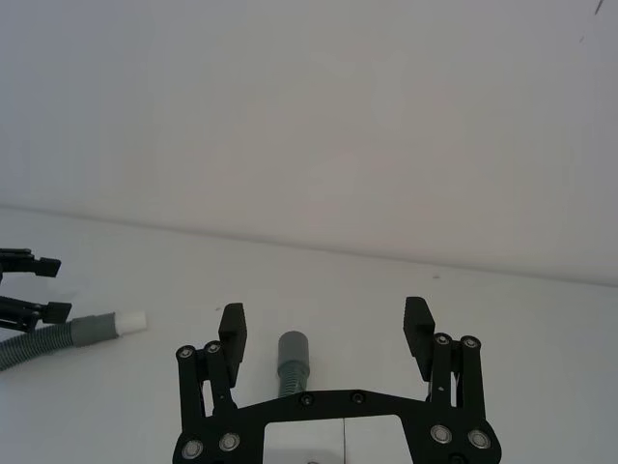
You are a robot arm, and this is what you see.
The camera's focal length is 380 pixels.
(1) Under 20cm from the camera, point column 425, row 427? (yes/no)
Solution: Yes.
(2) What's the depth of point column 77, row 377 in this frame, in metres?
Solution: 0.322m.
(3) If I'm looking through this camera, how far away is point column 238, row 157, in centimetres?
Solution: Its depth is about 53.4cm.
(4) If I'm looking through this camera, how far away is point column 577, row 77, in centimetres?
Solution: 41.5cm, roughly.
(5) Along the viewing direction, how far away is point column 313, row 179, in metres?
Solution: It's 0.529m away.
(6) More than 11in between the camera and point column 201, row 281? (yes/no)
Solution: Yes.
